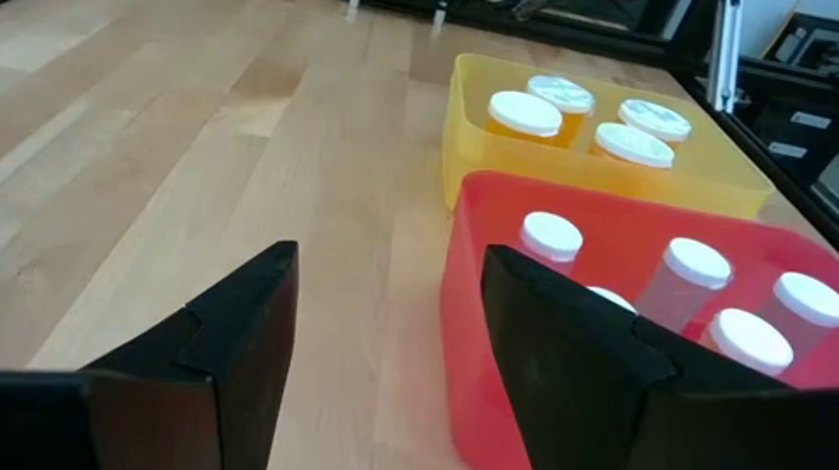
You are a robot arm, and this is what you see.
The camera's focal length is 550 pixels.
Query: In the gripper frame, what is the left/right and up/down move toward the white cap seen at <810, 299> (centimetres)?
Result: right by 19.3 and down by 7.6
Query: What's the remaining forward stroke to the yellow bin seen at <714, 184> (centimetres)? Number only.
Result: 19.0
Query: How far should the end effector advance along its axis to be level with the white cap seen at <810, 299> (centimetres)? Number only.
Result: 10.8
Query: how far left right up down to get on the bottle seen at <690, 277>
Measure in centimetres.
Result: right by 14.4 and down by 7.0
Query: How far left or right should I steer the arm to line up with the yellow bin seen at <714, 184> (centimetres)?
Result: right by 19.8
Query: With 7.6 centimeters more along my pointing direction, would I still be short of the bottle seen at <690, 277>?
Result: yep
